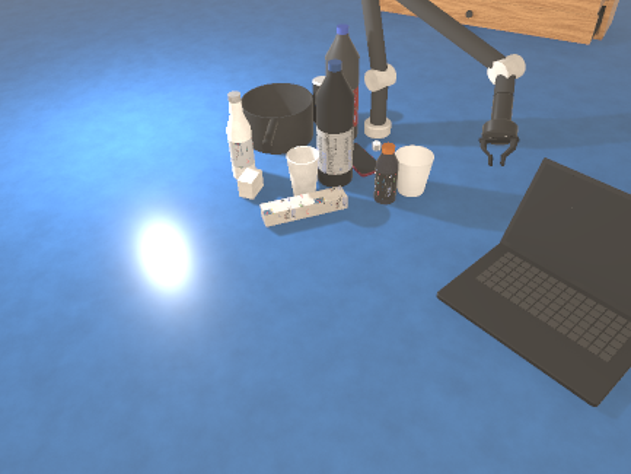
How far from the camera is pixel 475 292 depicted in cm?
106.6

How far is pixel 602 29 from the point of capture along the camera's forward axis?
1918mm

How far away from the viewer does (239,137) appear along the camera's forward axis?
4.235ft

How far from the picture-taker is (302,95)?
1523 mm

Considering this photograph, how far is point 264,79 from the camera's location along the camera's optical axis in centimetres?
180.5

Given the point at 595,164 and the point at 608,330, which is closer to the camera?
the point at 608,330

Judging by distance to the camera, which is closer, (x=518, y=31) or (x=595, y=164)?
(x=595, y=164)

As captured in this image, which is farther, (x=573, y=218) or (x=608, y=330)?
(x=573, y=218)

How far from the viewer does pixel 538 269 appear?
1108 millimetres

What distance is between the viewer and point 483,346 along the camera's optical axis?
0.99 m

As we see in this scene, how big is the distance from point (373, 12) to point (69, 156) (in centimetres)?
92.1

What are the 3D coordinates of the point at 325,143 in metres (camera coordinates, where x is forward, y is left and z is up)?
(1.265, -0.023, 0.221)

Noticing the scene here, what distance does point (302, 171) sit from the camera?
4.083ft

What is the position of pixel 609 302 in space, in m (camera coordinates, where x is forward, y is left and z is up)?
(1.036, -0.547, -0.121)

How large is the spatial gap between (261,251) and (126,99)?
0.89 metres

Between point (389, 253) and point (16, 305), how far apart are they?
78.6cm

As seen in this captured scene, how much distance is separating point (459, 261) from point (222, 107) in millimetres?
919
